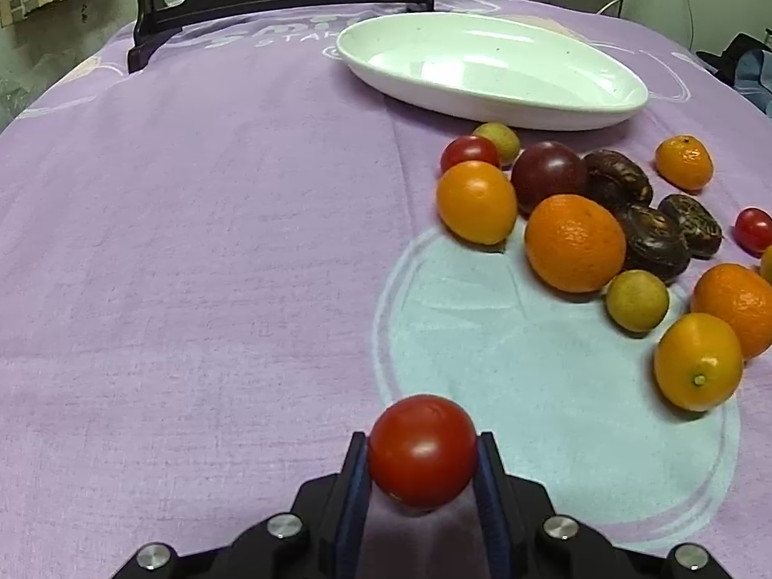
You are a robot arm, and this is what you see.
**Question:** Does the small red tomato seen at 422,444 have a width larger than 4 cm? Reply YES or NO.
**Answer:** NO

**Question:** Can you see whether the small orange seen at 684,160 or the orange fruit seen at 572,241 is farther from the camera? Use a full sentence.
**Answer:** Given the small orange seen at 684,160 and the orange fruit seen at 572,241, the farther one from the lens is the small orange.

